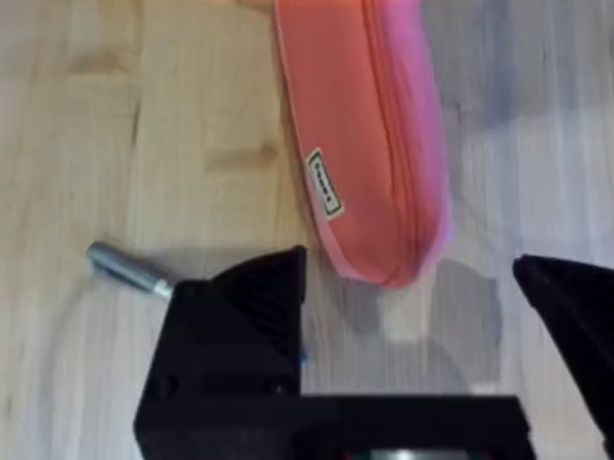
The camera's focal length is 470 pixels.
Taking the bag located at (363, 141) as the reference, the point at (269, 243) is farther away by 0.072 m.
The depth of the point at (357, 27) is 0.223 m.
Of the point at (583, 247) and the point at (8, 436), the one in front from the camera's view is the point at (8, 436).
Relative to the camera, the point at (416, 386) sits at a depth of 0.280 m.
From the viewpoint of this photo, the point at (322, 354) is 0.278 m away.
The point at (230, 86) sits 0.305 m from the camera.
